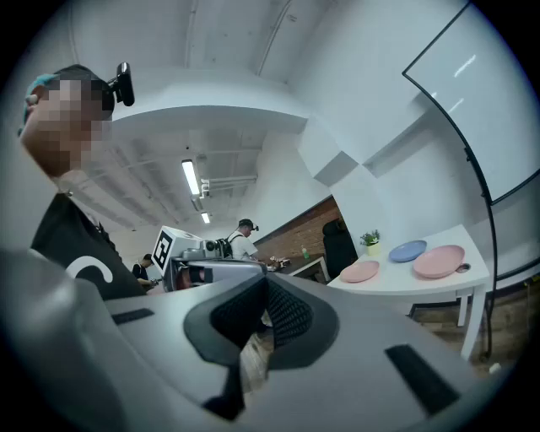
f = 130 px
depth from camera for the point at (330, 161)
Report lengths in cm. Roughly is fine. 101 centimeters.
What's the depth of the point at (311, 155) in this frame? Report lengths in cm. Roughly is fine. 118 centimeters.
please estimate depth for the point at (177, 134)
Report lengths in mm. 1842 millimeters.
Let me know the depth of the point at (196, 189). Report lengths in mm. 2720 millimeters.
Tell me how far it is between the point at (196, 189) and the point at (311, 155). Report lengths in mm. 2622 millimeters.
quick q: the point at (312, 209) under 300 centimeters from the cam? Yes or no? Yes.
